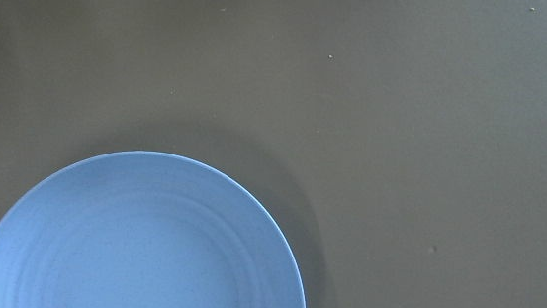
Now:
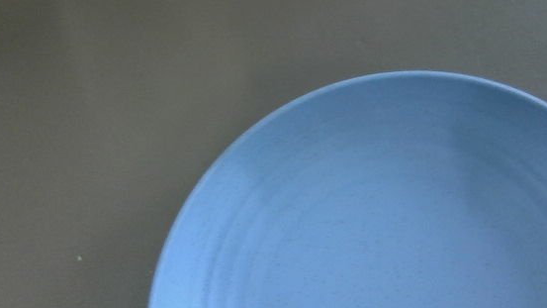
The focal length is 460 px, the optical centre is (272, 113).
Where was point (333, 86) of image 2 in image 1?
[91, 159]
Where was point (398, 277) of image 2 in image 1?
[144, 280]
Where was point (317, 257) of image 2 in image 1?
[92, 265]
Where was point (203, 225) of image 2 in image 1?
[10, 241]
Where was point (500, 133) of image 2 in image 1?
[206, 190]
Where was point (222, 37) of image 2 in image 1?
[41, 119]
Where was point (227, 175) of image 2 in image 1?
[25, 211]
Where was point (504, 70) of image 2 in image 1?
[225, 148]
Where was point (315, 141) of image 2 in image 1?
[90, 190]
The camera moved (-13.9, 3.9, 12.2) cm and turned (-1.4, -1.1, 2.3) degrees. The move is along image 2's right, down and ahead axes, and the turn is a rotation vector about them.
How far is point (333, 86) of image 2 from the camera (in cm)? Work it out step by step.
In image 1: (91, 159)
Lens distortion: small
With the camera's turn undone = (91, 159) rotated by (1.4, 1.1, -2.3) degrees = (103, 154)
Parallax in x = 103 - 333 = -230 px
Pixels from centre = 103 - 272 = -169 px
Depth = (focal length * move right - pixels from centre * move ahead) / parallax = (460 * (-13.9) - (-169) * 12.2) / (-230) = (-6394 - (-2061.8)) / (-230) = -4332.2 / (-230) = 18.8 cm
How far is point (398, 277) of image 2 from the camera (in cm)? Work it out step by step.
In image 1: (144, 280)
Lens distortion: small
With the camera's turn undone = (144, 280) rotated by (1.4, 1.1, -2.3) degrees = (161, 271)
Parallax in x = 161 - 398 = -237 px
Pixels from centre = 161 - 272 = -111 px
Depth = (focal length * move right - pixels from centre * move ahead) / parallax = (460 * (-13.9) - (-111) * 12.2) / (-237) = (-6394 - (-1354.2)) / (-237) = -5039.8 / (-237) = 21.3 cm
